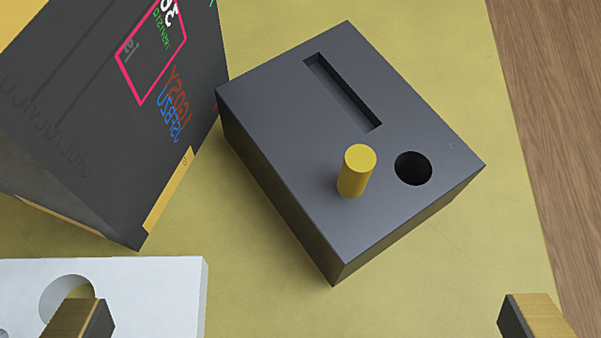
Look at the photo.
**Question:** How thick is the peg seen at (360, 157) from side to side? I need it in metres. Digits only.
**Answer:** 0.011

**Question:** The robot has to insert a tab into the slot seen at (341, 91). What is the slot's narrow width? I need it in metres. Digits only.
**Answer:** 0.009

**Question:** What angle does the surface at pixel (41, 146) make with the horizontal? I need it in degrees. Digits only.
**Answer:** 90

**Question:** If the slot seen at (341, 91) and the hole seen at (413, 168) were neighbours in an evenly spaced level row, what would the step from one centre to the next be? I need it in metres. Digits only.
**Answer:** 0.045

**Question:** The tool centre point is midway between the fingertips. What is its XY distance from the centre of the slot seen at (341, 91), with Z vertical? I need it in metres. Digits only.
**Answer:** 0.098

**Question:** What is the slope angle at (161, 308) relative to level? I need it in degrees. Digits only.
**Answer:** 0

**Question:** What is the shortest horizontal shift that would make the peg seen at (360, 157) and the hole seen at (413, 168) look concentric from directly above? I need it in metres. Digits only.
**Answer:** 0.027

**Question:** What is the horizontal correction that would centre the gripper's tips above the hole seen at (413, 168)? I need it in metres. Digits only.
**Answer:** 0.075

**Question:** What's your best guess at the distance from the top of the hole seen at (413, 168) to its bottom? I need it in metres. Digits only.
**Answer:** 0.023

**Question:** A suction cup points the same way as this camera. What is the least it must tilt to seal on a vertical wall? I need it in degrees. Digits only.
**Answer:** 64

